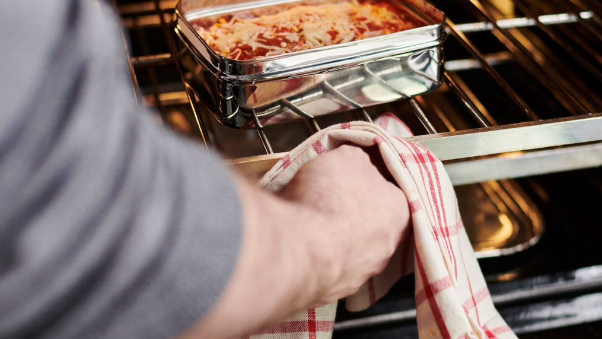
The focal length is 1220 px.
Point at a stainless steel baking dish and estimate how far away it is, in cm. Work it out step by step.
Location: (317, 65)
Edges: (180, 62), (440, 44)
Size in pixels = √((440 − 180)² + (62 − 44)²) = 261 px
Real size ≈ 19.0 cm
Distance from the camera = focal length × real size / size in pixels = 1220 × 19.0 / 261 = 88.8 cm
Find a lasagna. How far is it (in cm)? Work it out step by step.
Location: (303, 25)
Edges: (203, 37), (407, 13)
Size in pixels = √((407 − 203)² + (37 − 13)²) = 205 px
Real size ≈ 16.2 cm
Distance from the camera = focal length × real size / size in pixels = 1220 × 16.2 / 205 = 96.4 cm
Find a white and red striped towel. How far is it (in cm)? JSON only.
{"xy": [303, 338], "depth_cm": 81.0}
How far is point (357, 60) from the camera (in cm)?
87.9
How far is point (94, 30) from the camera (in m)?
0.56
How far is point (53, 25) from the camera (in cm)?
55.1
